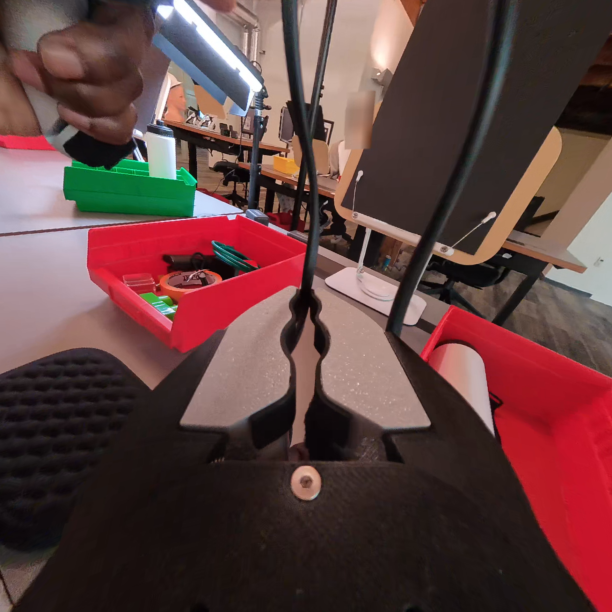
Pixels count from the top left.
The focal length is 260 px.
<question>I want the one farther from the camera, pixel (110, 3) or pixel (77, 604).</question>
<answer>Pixel (110, 3) is further.</answer>
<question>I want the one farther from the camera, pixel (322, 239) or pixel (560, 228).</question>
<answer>Pixel (560, 228) is further.</answer>
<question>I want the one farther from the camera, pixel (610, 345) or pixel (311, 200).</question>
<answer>Pixel (610, 345) is further.</answer>
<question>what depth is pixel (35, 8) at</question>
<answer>Around 11 centimeters.</answer>
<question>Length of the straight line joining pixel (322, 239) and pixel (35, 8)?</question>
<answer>299 centimeters or so.</answer>
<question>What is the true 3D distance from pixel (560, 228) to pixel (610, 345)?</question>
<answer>239 centimeters or so.</answer>
